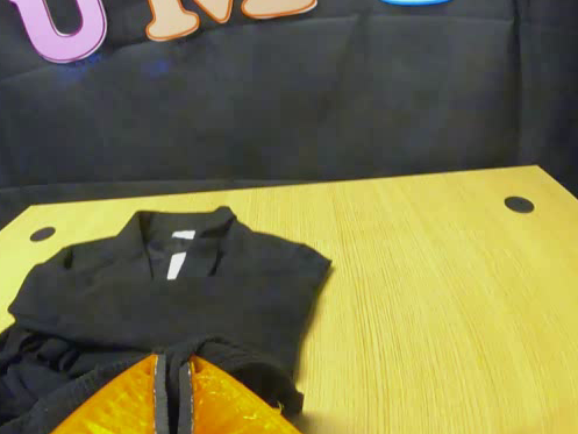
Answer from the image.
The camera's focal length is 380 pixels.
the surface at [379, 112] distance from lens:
742 millimeters.
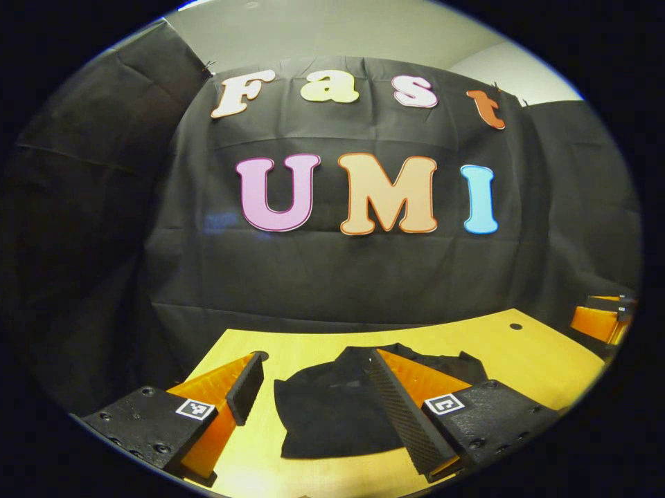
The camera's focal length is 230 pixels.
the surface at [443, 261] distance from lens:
703 millimeters.
